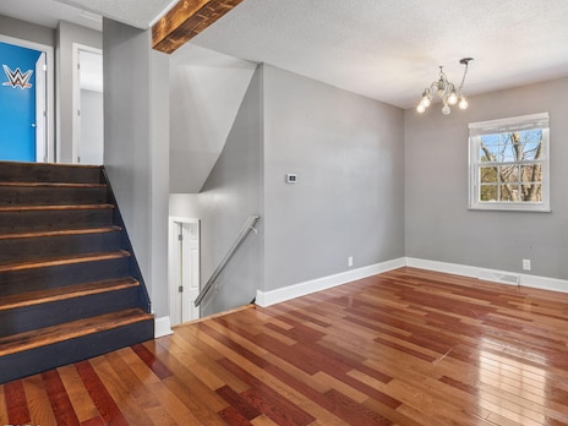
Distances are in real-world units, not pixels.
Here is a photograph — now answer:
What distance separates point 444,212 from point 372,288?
167cm

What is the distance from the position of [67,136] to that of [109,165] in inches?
56.8

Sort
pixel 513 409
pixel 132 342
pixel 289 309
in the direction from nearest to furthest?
pixel 513 409, pixel 132 342, pixel 289 309

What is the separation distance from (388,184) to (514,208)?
5.69ft

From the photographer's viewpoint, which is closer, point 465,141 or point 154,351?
point 154,351

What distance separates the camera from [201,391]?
2.21 metres

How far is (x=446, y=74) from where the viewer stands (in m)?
3.61

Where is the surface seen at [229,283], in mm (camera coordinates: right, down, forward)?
(-652, 873, 4458)

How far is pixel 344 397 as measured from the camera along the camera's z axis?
80.9 inches

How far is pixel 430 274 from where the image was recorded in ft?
15.5

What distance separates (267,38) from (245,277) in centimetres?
257

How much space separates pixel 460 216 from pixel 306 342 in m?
3.10

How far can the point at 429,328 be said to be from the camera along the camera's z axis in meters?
2.93

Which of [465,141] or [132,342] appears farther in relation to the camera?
[465,141]

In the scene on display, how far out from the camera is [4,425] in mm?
2014

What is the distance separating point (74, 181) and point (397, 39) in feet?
11.9

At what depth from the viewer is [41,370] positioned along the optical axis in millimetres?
2525

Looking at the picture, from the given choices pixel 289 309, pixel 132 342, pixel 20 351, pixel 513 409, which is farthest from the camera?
pixel 289 309

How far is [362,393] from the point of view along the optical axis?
6.81 feet

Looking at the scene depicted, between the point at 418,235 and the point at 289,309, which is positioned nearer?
the point at 289,309

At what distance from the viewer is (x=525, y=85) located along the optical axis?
3.87 m

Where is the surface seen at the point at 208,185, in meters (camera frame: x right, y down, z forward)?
(-1.03, -0.40, 4.95)

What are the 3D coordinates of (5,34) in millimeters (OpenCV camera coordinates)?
(-3401, -2223, 4539)
